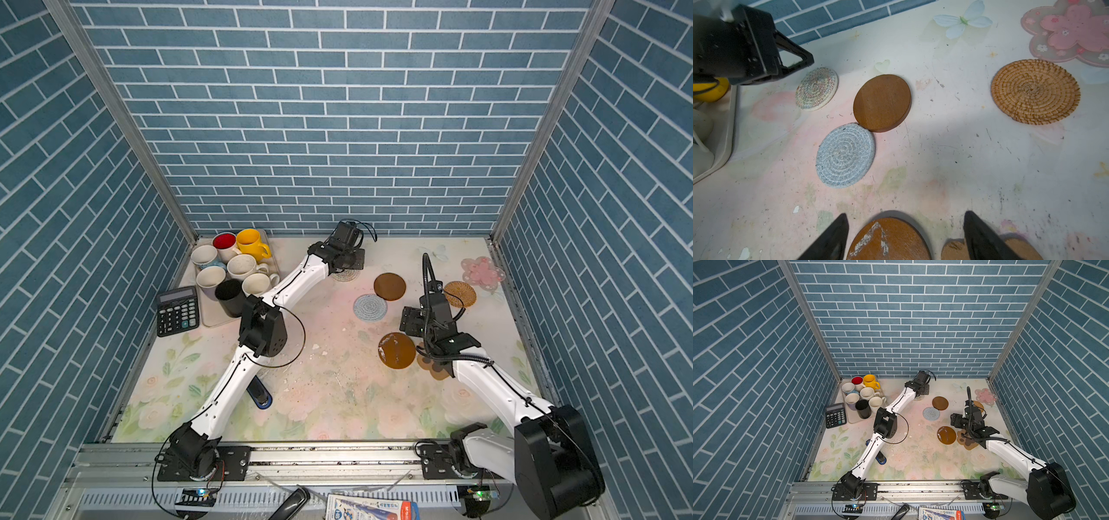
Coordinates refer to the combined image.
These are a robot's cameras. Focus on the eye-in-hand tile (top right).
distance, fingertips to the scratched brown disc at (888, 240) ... 11.8cm
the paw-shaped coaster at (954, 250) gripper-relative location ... Right by 5.9cm / down by 10.0cm / forward by 3.4cm
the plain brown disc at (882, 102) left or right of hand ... Left
